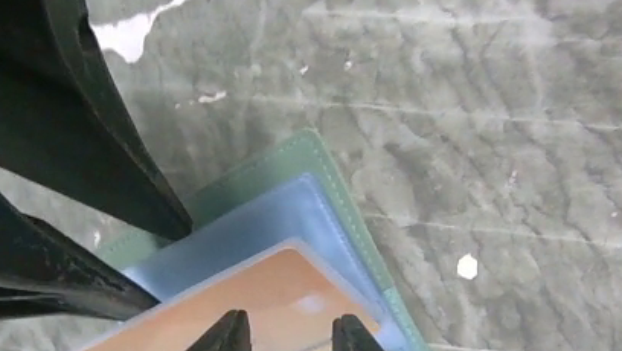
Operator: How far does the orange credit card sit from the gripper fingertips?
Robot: 3.5 cm
